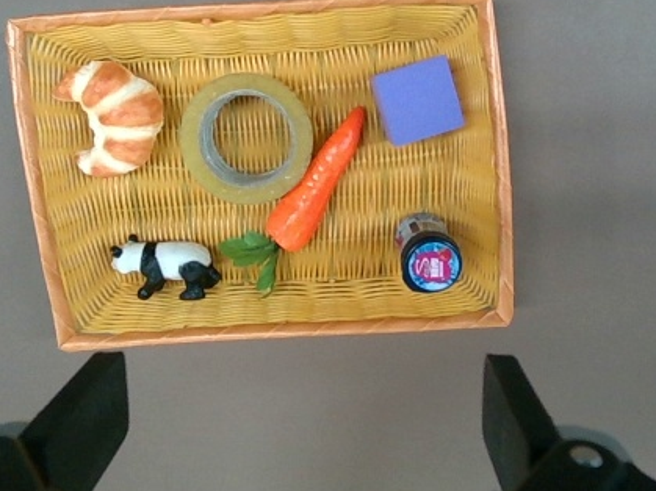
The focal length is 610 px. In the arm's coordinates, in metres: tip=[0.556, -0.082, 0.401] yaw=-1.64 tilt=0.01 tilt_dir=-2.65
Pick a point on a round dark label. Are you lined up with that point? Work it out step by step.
Round dark label: pixel (429, 266)
Going straight down, the gripper lands at: (330, 192)
Offset right in the image ≈ 0.079 m
Offset up in the image ≈ -0.053 m
Image right, in the arm's axes = (cos(yaw), sin(yaw)) = (cos(-1.64), sin(-1.64)) = (-0.069, -0.998)
Image up, in the arm's axes = (-sin(yaw), cos(yaw)) = (0.998, -0.069)
Move = offset right × image right + offset up × image up = 0.079 × (-0.069, -0.998) + (-0.053) × (0.998, -0.069) = (-0.058, -0.075) m
New position = tip + move = (0.556, -0.082) + (-0.058, -0.075) = (0.498, -0.157) m
Length of the move = √((-0.058)² + (-0.075)²) = 0.095 m
Lined up (within 0.02 m)? 0.095 ≥ 0.02, so no
